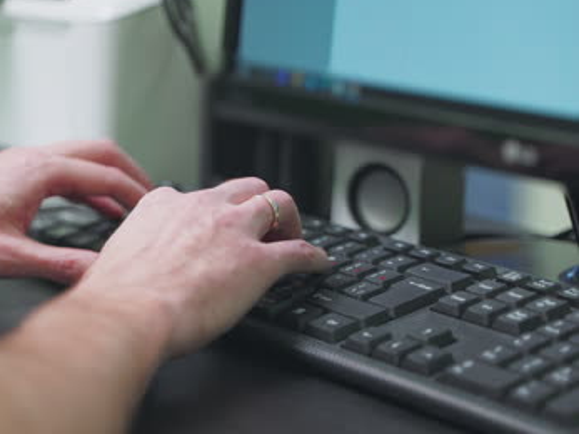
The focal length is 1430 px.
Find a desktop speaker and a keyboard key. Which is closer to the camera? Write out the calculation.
Desktop speaker: pixel (397, 194), depth: about 84.1 cm
Keyboard key: pixel (481, 378), depth: about 58.6 cm
Compare the depths: 58.6 < 84.1
Closer: keyboard key
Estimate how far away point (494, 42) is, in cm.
72.2
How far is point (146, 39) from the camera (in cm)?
93.7
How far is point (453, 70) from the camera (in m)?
0.742
